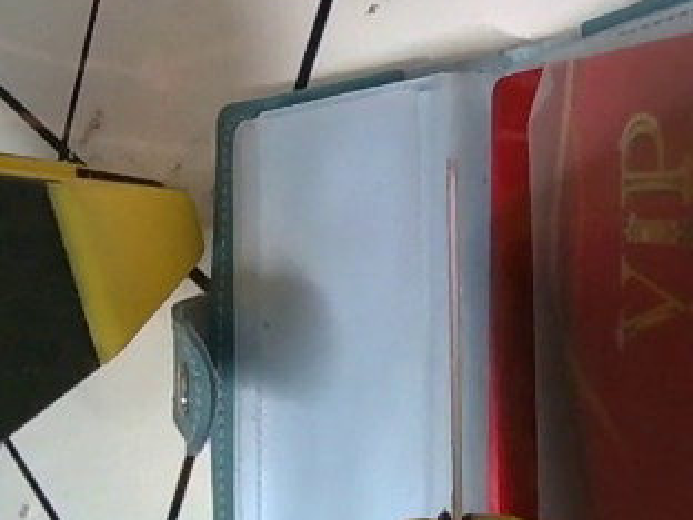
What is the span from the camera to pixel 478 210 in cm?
13.4

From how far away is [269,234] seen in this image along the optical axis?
6.89 inches

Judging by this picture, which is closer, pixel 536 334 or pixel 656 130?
pixel 656 130

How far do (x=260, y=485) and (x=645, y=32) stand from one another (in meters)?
0.118

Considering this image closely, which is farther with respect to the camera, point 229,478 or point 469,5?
point 229,478

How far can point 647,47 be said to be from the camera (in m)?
0.103

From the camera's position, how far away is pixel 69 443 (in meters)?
0.268

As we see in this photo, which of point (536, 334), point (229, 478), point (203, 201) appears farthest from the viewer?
point (203, 201)

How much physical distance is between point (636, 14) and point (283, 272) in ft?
0.285

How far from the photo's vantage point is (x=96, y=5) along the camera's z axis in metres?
0.256

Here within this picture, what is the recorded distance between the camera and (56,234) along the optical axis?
16.7cm

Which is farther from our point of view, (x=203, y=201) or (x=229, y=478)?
(x=203, y=201)

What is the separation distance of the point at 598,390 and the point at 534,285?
20mm

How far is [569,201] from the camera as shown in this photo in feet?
0.377

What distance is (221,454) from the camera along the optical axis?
19.3 cm

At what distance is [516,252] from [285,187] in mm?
58

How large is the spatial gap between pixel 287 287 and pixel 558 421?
0.224 feet

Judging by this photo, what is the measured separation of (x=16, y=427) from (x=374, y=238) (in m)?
0.076

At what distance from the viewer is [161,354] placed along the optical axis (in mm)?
229

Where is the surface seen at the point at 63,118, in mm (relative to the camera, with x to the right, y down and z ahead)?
(-84, -42, 272)

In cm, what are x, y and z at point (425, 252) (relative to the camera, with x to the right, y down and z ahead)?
(1.3, -0.1, 14.2)

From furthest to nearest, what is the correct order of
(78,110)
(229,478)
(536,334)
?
(78,110)
(229,478)
(536,334)

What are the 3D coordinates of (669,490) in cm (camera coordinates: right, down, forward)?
(3.8, 2.7, 10.1)
